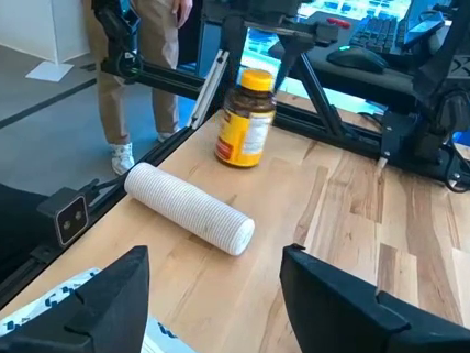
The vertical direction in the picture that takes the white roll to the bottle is up.
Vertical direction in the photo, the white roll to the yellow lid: up.
